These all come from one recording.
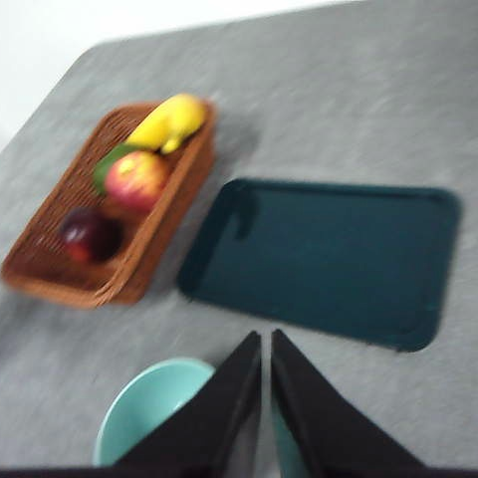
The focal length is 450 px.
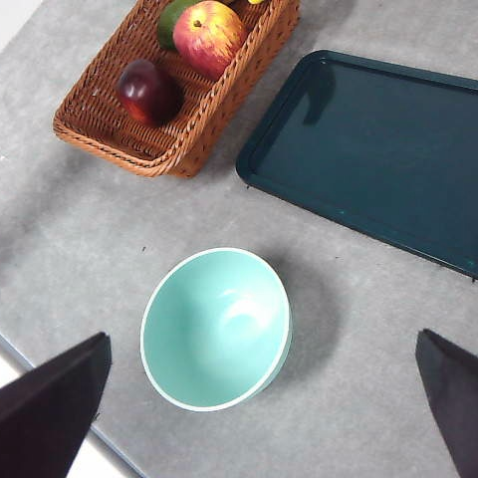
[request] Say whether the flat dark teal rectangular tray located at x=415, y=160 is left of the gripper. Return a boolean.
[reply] False
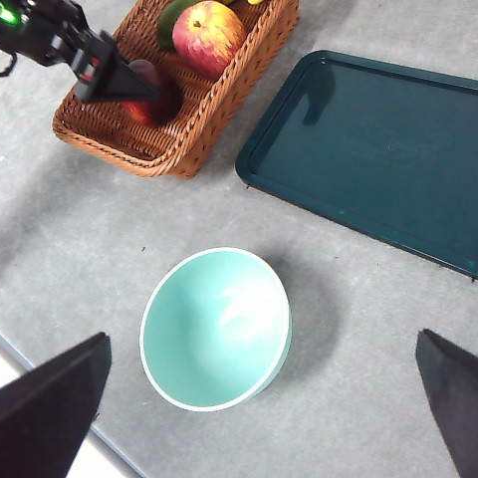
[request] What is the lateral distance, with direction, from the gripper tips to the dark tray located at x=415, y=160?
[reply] 12.7 cm to the right.
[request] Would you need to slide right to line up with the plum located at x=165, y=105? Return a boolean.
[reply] False
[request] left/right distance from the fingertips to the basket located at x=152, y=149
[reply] 12.3 cm to the left.
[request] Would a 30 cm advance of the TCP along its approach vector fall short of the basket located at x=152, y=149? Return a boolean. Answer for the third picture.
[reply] True
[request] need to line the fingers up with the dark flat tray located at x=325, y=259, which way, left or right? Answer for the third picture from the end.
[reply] Right.
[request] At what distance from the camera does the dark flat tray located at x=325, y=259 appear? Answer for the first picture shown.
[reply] About 43.2 cm.
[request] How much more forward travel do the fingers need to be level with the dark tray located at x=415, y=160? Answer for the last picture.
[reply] About 27.2 cm.
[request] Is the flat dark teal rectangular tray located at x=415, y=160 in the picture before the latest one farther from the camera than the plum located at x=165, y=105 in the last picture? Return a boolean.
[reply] False
